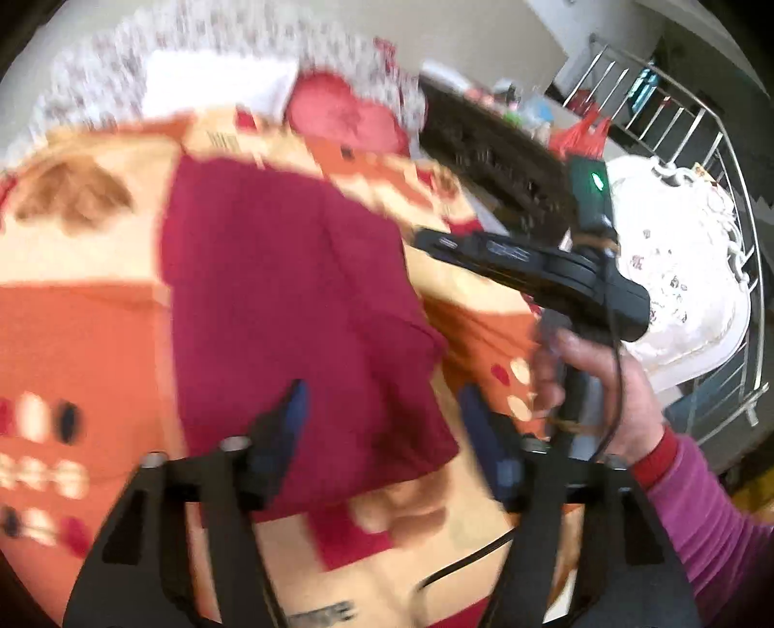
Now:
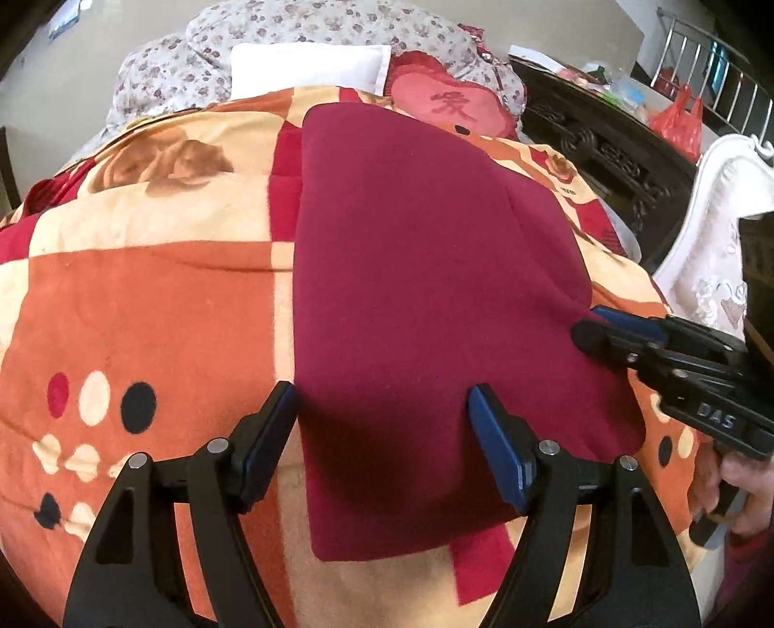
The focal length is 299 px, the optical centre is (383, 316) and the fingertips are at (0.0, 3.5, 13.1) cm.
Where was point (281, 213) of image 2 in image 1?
[160, 257]
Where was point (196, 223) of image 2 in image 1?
[97, 263]
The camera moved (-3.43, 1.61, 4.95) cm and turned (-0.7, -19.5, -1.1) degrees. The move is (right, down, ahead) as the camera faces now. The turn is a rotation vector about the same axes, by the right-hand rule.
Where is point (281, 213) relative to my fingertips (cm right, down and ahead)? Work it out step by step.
In image 1: (160, 257)
Lens distortion: too large to triangulate
Depth: about 19.1 cm
Right of the camera: about -7.1 cm
Down from the camera: about -7.2 cm
From the fingertips = (right, down, depth) - fingertips = (-7.1, -7.2, 19.1) - (0.0, 3.5, 13.1) = (-7.1, -10.7, 6.0) cm
Between the fingers? no
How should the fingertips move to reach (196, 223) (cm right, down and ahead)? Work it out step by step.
In image 1: (97, 263)
Lens distortion: too large to triangulate
Depth: about 17.2 cm
Right of the camera: about -13.0 cm
Down from the camera: about -6.4 cm
From the fingertips = (right, down, depth) - fingertips = (-13.0, -6.4, 17.2) - (0.0, 3.5, 13.1) = (-13.0, -9.9, 4.1) cm
Between the fingers? no
